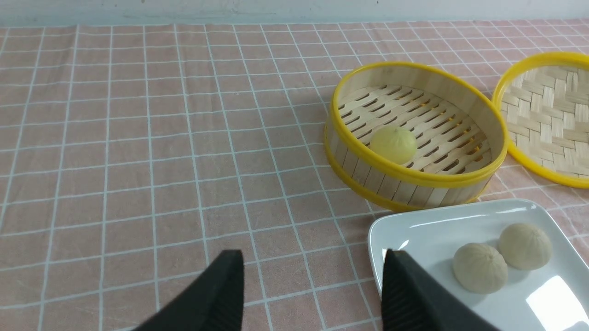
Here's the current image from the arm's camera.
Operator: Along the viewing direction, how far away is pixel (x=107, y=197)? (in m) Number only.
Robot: 0.441
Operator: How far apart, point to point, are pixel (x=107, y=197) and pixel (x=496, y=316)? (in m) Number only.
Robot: 0.414
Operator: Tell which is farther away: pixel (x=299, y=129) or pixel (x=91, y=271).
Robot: pixel (x=299, y=129)
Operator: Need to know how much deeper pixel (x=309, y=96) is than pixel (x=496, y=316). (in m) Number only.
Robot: 0.195
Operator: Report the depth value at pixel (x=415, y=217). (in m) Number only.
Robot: 0.459
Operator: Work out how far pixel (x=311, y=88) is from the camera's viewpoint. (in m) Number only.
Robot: 0.620
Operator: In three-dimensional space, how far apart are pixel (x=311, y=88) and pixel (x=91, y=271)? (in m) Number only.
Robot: 0.382
